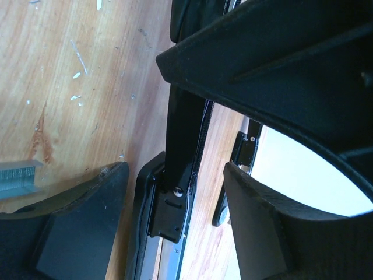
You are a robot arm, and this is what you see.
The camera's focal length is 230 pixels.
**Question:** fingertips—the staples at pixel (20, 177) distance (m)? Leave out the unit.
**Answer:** 0.083

